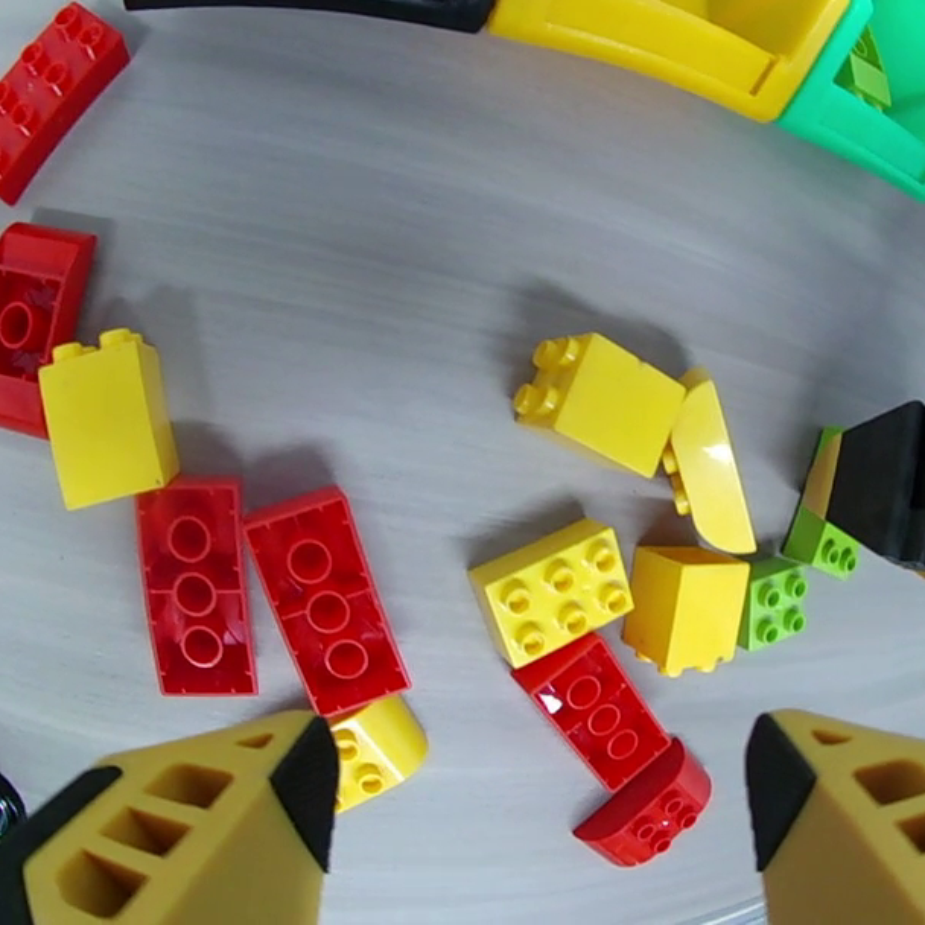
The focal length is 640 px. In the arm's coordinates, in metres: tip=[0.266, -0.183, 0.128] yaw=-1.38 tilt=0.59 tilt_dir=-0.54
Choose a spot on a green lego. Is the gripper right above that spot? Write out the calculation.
Green lego: pixel (778, 586)
Spot straight below the gripper: (386, 600)
Offset right in the image ≈ 0.160 m
Offset up in the image ≈ -0.016 m, ignoring height (the point only appears above the landing spot because of the viewpoint)
Image right, in the arm's axes = (cos(yaw), sin(yaw)) = (cos(-1.38), sin(-1.38)) = (0.190, -0.982)
Image up, in the arm's axes = (-sin(yaw), cos(yaw)) = (0.982, 0.190)
Move = offset right · image right + offset up · image up = 0.160 · (0.190, -0.982) + (-0.016) · (0.982, 0.190) = (0.015, -0.160) m
Target = tip + move = (0.266, -0.183) + (0.015, -0.160) = (0.281, -0.343) m
Length of the move = √(0.015² + (-0.160)²) = 0.161 m
Lined up (within 0.02 m)? 0.161 ≥ 0.02, so no
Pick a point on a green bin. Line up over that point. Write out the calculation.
Green bin: pixel (918, 142)
Spot straight below the gripper: (386, 600)
Offset right in the image ≈ 0.231 m
Offset up in the image ≈ 0.188 m
Image right, in the arm's axes = (cos(yaw), sin(yaw)) = (cos(-1.38), sin(-1.38)) = (0.190, -0.982)
Image up, in the arm's axes = (-sin(yaw), cos(yaw)) = (0.982, 0.190)
Move = offset right · image right + offset up · image up = 0.231 · (0.190, -0.982) + 0.188 · (0.982, 0.190) = (0.229, -0.191) m
Target = tip + move = (0.266, -0.183) + (0.229, -0.191) = (0.495, -0.374) m
Length of the move = √(0.229² + (-0.191)²) = 0.298 m
Already lined up (within 0.02 m)? 0.298 ≥ 0.02, so no
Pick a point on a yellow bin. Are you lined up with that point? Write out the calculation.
Yellow bin: pixel (740, 52)
Spot straight below the gripper: (386, 600)
Offset right in the image ≈ 0.115 m
Offset up in the image ≈ 0.188 m
Image right, in the arm's axes = (cos(yaw), sin(yaw)) = (cos(-1.38), sin(-1.38)) = (0.190, -0.982)
Image up, in the arm's axes = (-sin(yaw), cos(yaw)) = (0.982, 0.190)
Move = offset right · image right + offset up · image up = 0.115 · (0.190, -0.982) + 0.188 · (0.982, 0.190) = (0.206, -0.077) m
Target = tip + move = (0.266, -0.183) + (0.206, -0.077) = (0.472, -0.260) m
Length of the move = √(0.206² + (-0.077)²) = 0.220 m
Lined up (within 0.02 m)? 0.220 ≥ 0.02, so no
